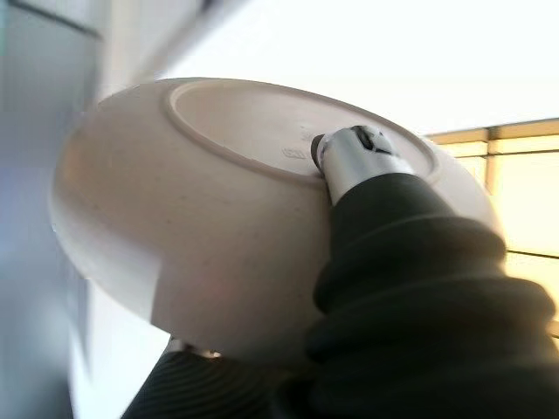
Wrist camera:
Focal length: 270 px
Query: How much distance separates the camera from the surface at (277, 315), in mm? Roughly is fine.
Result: Roughly 71 millimeters.
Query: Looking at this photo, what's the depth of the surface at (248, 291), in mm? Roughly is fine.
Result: About 70 millimeters from the camera.
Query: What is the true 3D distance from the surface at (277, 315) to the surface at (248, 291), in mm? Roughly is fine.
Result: Estimated: 10 millimeters.
